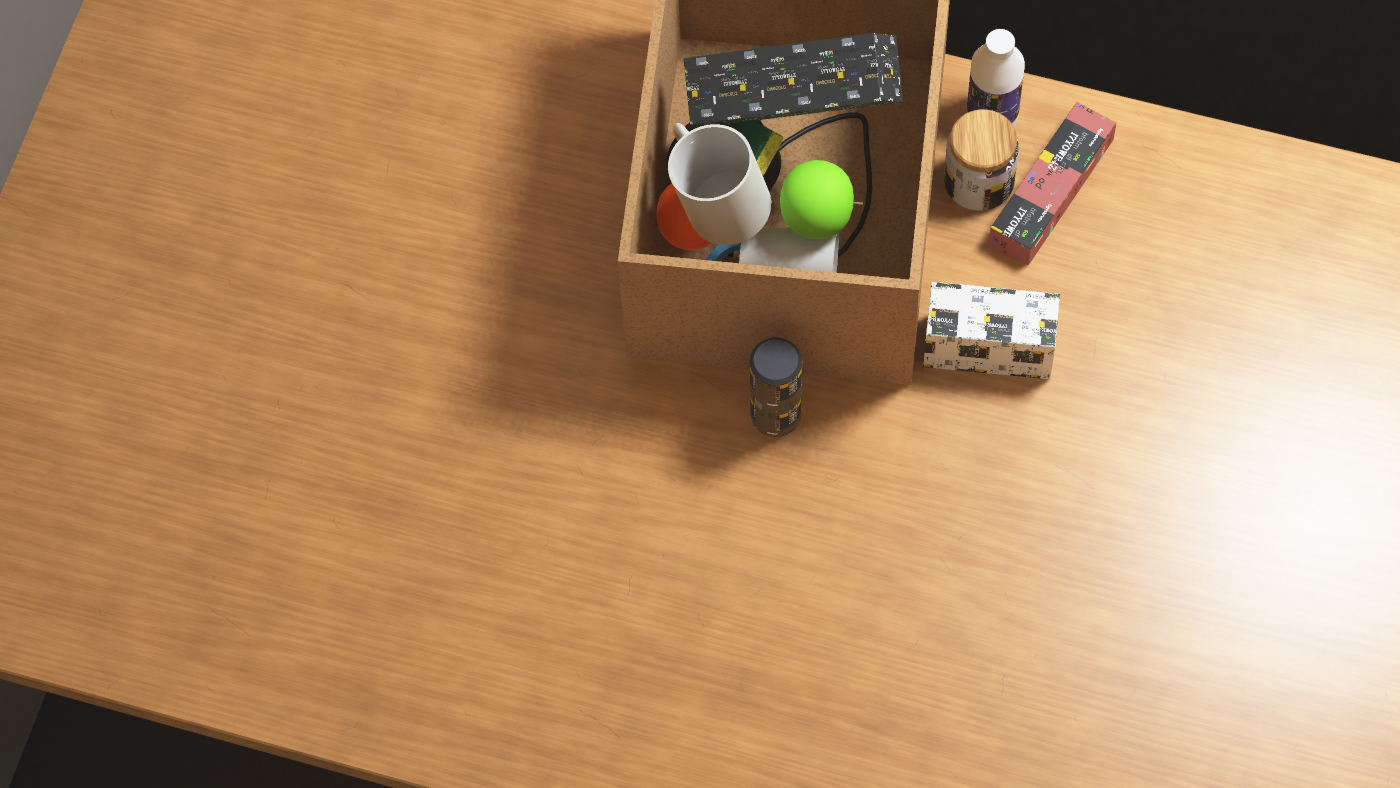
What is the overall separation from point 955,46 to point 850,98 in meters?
0.840

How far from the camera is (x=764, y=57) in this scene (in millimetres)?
3532

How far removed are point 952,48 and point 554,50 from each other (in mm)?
699

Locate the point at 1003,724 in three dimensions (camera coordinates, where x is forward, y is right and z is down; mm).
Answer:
(3466, 303, 330)

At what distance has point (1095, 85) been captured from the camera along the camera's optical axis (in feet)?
14.106

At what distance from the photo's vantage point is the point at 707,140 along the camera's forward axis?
3520 mm

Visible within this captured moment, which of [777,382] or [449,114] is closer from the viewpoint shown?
[777,382]

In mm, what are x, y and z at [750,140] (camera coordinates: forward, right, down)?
(3590, 52, -262)

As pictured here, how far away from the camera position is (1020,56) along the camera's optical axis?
3659 millimetres

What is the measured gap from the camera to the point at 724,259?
3690mm

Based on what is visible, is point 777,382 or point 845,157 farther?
point 845,157

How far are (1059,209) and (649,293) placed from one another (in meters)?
0.474

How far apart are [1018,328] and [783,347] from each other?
0.828 ft

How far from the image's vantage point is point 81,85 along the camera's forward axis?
12.470 feet

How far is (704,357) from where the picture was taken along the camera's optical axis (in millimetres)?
3625

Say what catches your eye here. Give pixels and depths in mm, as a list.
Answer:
- can (776, 387): 3491 mm
- jar (981, 160): 3627 mm

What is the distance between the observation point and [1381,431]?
3593 mm
